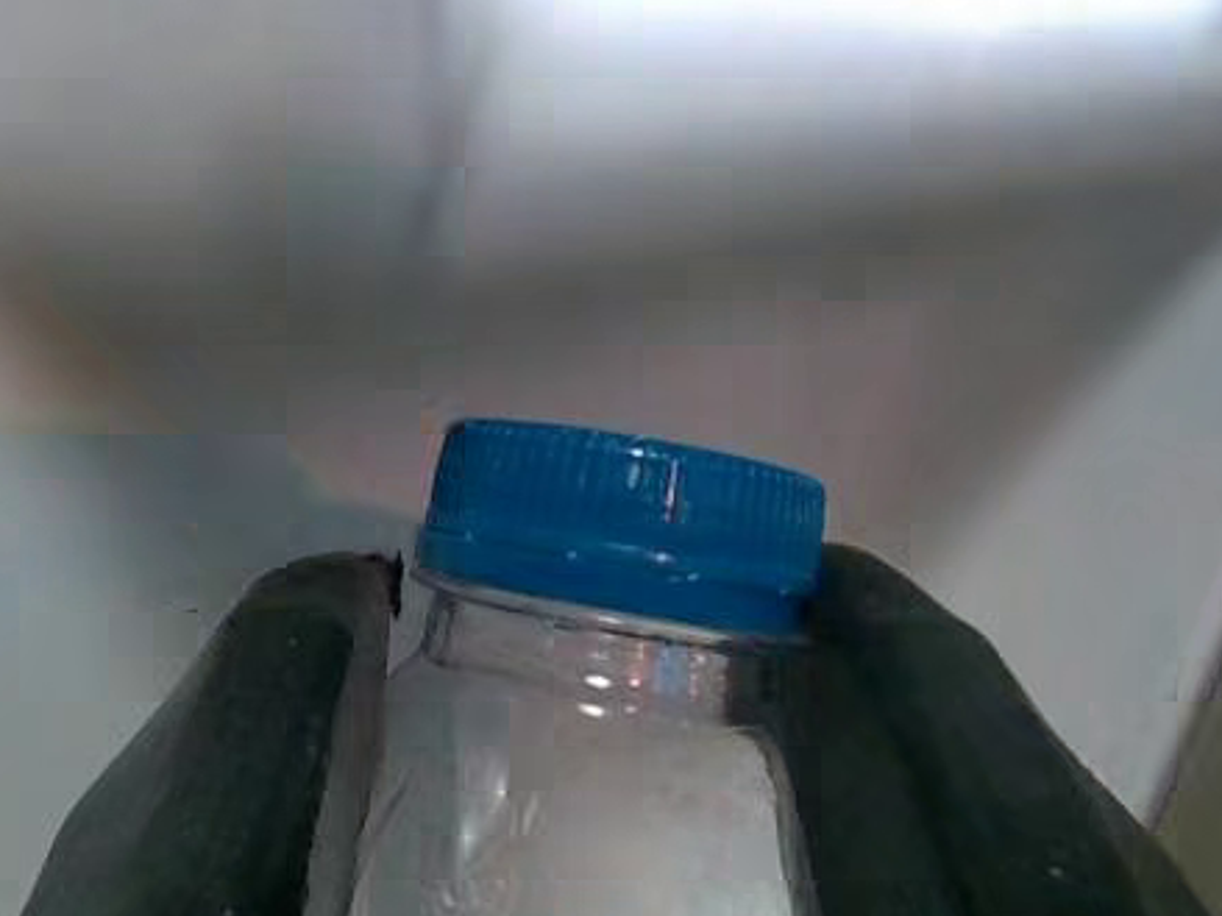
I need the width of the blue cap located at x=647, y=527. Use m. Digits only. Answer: 0.013
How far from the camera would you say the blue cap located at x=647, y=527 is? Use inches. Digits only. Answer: 3.3
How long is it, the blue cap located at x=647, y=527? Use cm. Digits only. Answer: 3.1
